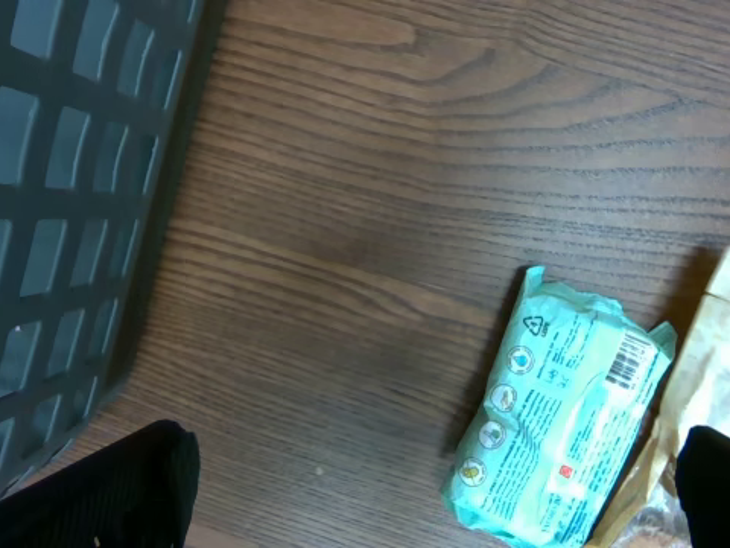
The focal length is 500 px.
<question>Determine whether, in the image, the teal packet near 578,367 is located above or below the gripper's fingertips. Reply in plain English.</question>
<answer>In the image, the teal packet near 578,367 is above the gripper's fingertips.</answer>
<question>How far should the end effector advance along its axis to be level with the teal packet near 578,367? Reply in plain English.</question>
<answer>I'd say 114 mm.</answer>
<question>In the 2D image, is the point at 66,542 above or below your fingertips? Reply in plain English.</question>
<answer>The point at 66,542 appears below the fingertips in the 2D image.</answer>
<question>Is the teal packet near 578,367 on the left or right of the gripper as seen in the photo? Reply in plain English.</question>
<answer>Right, no doubt.</answer>
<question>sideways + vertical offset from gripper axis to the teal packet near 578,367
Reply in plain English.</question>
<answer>It's 68 mm right and 65 mm down in the gripper's frame.</answer>
